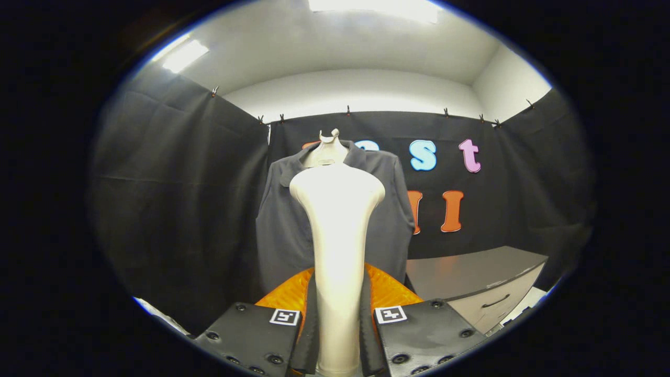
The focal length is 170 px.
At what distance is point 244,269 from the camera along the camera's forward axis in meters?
0.912

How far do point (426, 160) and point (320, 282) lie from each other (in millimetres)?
1228

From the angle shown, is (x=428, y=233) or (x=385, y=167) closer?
(x=385, y=167)

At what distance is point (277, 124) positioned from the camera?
1.376m

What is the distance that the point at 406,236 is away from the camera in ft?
1.308

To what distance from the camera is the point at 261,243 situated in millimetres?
448

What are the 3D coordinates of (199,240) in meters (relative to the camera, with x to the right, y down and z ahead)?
(-0.710, 0.262, 0.618)

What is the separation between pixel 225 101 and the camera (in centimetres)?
79.5

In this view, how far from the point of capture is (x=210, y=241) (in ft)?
2.287

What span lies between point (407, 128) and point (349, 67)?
1.973 meters

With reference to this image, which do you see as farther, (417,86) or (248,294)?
(417,86)

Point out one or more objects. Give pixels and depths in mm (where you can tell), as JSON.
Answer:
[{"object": "grey cabinet", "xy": [471, 272], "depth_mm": 364}, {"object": "pale hanger", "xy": [329, 149]}, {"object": "dark grey collared shirt", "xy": [389, 220], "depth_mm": 429}, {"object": "cream garment steamer", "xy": [337, 220], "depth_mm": 125}]

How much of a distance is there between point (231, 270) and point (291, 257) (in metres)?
0.705

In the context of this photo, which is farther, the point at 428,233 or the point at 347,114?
the point at 347,114

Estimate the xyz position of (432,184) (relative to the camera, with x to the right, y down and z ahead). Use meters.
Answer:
(0.648, -0.086, 1.070)

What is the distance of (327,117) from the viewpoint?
1.294 metres

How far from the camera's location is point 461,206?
100.8cm

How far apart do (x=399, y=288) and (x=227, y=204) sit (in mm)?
1064
